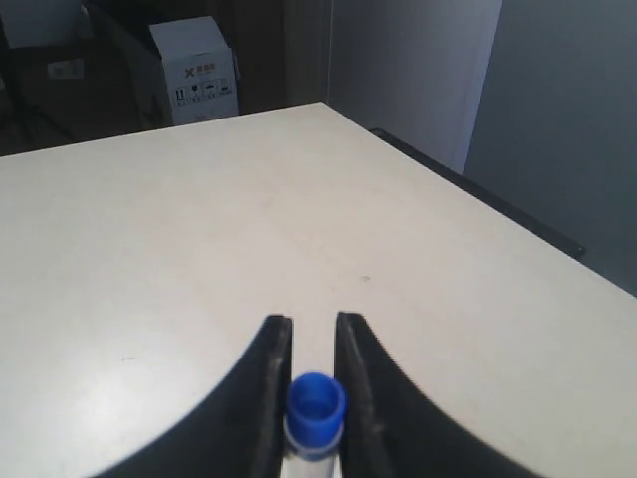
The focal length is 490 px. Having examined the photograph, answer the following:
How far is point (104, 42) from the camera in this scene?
58.37 inches

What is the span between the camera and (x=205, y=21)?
4.463 feet

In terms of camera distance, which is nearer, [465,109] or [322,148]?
[322,148]

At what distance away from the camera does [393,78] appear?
1.151m

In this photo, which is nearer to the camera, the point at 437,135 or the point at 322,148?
the point at 322,148

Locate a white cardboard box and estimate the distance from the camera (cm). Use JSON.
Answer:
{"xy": [194, 73], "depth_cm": 133.5}

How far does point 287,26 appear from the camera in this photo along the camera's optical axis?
1552mm

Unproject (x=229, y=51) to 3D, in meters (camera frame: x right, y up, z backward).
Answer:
(-0.244, 0.464, -1.367)

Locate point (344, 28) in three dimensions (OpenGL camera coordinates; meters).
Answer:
(0.071, 0.491, -1.274)

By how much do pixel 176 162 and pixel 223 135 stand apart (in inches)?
3.75

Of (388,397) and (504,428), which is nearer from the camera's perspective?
(388,397)

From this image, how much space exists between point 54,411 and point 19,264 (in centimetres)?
17.4

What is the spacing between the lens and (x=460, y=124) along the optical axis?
3.262 feet

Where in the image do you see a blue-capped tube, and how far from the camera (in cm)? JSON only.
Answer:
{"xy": [316, 401], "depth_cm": 9.9}

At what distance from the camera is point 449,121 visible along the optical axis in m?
1.022

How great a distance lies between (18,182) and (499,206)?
0.754 meters

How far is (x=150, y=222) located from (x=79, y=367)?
0.182 metres

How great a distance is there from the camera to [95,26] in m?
1.530

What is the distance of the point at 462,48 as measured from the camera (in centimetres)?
93.2
